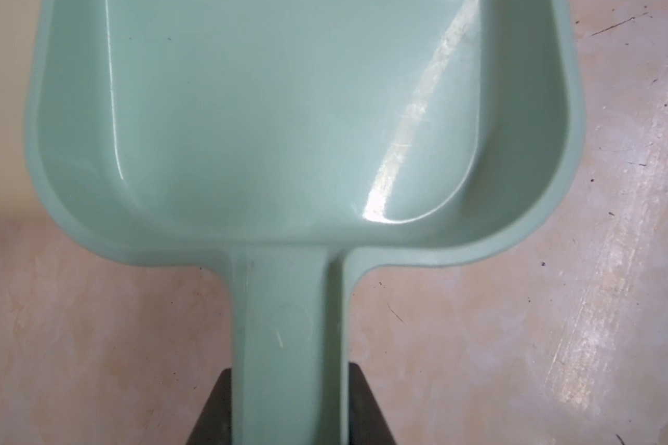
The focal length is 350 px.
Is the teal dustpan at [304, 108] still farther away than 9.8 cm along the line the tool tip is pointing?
No.

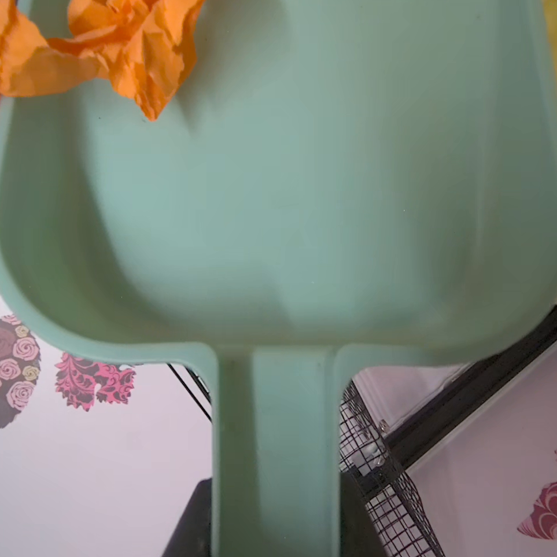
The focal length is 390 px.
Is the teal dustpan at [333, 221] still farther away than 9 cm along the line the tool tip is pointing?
No.

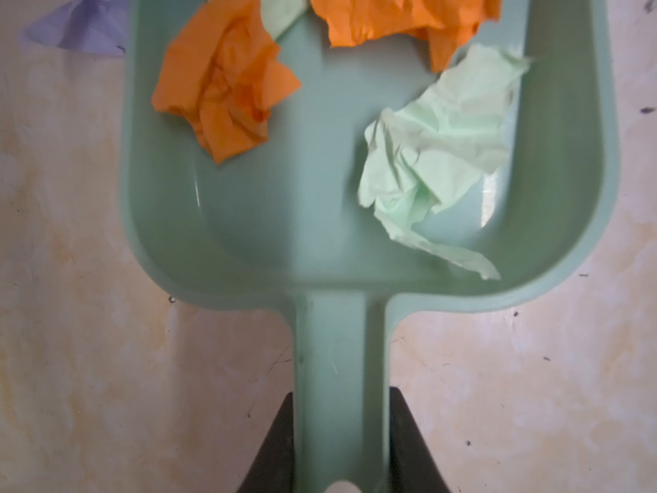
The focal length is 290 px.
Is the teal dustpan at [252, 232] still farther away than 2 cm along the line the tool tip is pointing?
Yes.

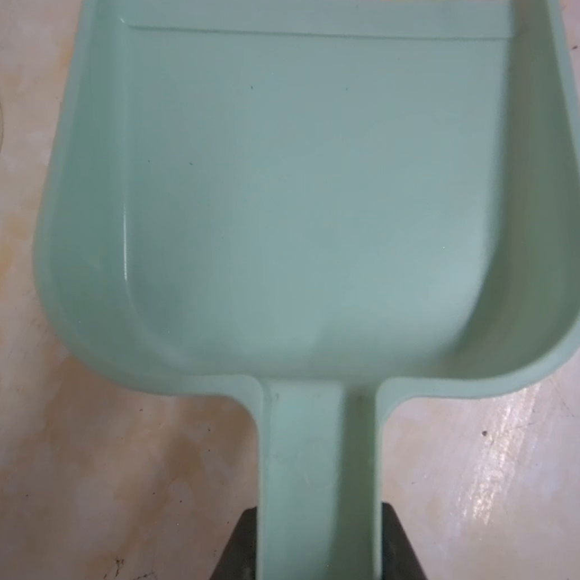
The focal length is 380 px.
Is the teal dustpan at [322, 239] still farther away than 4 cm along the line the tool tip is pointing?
Yes.

